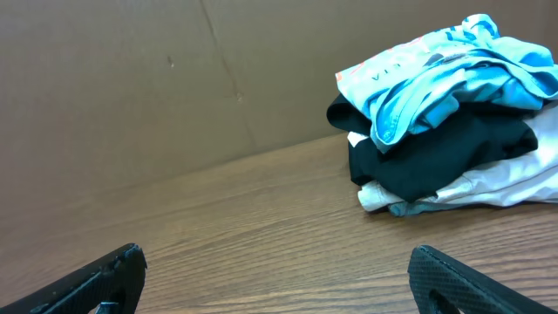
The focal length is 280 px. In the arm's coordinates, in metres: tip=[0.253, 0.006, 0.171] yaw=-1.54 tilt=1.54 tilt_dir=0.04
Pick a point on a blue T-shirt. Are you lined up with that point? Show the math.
Blue T-shirt: pixel (436, 70)
Where the gripper would land if lowered straight down: below the image
Gap right in the image ~ 0.173 m
Gap up in the image ~ 0.249 m
Image right, in the arm's axes = (cos(yaw), sin(yaw)) = (cos(-1.54), sin(-1.54)) = (0.031, -1.000)
Image up, in the arm's axes = (-sin(yaw), cos(yaw)) = (1.000, 0.031)
Move = gap right * image right + gap up * image up = 0.173 * (0.031, -1.000) + 0.249 * (1.000, 0.031) = (0.254, -0.165) m
Goal = tip + move = (0.253, 0.006) + (0.254, -0.165) = (0.507, -0.159) m
Distance to move = sqrt(0.254**2 + (-0.165)**2) = 0.303 m
Lined up (within 0.02 m)? 0.303 >= 0.02, so no
